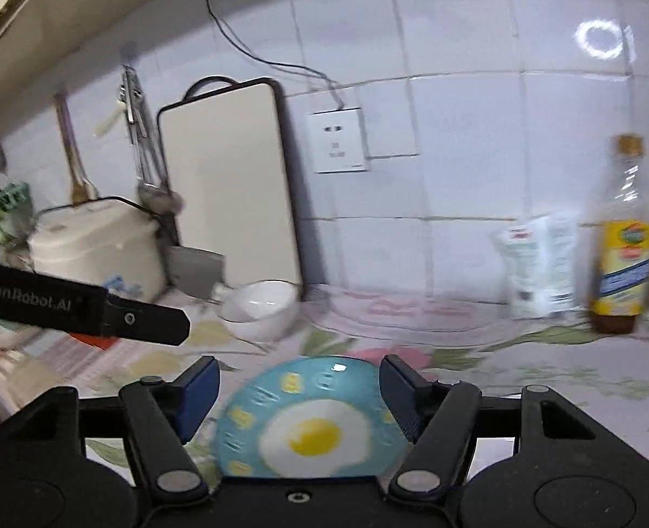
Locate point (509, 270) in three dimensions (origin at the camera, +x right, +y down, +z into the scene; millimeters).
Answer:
(260, 8, 528)

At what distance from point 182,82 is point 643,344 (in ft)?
2.75

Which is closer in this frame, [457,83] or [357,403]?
[357,403]

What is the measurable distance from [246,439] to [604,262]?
1.549ft

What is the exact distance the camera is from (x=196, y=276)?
749 millimetres

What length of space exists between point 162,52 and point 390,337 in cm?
62.9

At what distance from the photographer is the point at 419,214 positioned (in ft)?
1.90

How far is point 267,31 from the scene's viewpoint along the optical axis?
0.54 metres

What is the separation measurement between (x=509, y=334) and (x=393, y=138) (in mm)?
311

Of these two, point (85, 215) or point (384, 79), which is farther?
point (85, 215)

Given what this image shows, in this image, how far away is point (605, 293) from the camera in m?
0.43

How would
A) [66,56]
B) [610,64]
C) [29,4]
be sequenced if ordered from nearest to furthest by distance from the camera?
[610,64] → [29,4] → [66,56]

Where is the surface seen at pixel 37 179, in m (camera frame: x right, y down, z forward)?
(-0.897, -0.276, 1.030)

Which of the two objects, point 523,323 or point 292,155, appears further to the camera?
point 292,155

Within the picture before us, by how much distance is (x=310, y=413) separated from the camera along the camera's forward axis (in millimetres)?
413

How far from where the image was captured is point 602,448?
5.8cm

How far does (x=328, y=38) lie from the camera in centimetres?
51.0

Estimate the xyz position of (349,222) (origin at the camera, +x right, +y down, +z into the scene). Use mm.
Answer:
(39, -66, 639)

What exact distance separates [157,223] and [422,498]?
2.557 feet

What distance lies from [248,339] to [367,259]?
0.23 meters

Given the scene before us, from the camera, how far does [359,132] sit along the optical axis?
0.56 metres

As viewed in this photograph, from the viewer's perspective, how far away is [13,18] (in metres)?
0.42

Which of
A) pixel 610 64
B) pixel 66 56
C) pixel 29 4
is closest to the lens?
pixel 610 64
